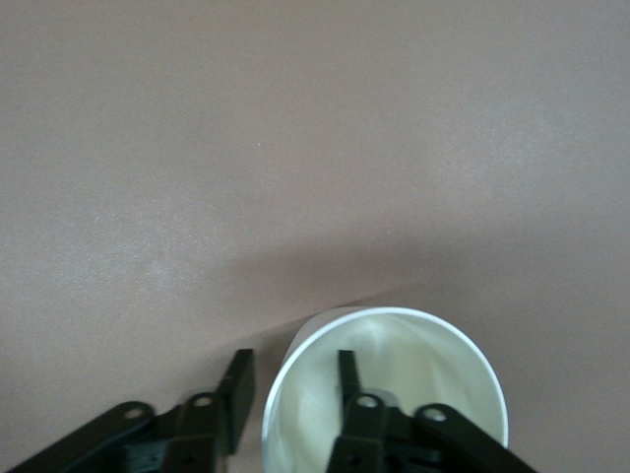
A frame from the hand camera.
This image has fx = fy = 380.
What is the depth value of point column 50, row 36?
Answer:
Roughly 0.191 metres
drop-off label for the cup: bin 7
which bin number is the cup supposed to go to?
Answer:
Bin 7.
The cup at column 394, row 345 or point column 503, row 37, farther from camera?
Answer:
Point column 503, row 37
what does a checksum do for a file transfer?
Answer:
It lets you check whether the data got corrupted on the way.
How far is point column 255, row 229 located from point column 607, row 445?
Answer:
Roughly 0.227 metres
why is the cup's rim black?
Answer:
It's not, the rim is white.
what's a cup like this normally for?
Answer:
It's normally used to hold a drink.
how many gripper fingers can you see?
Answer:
Two.
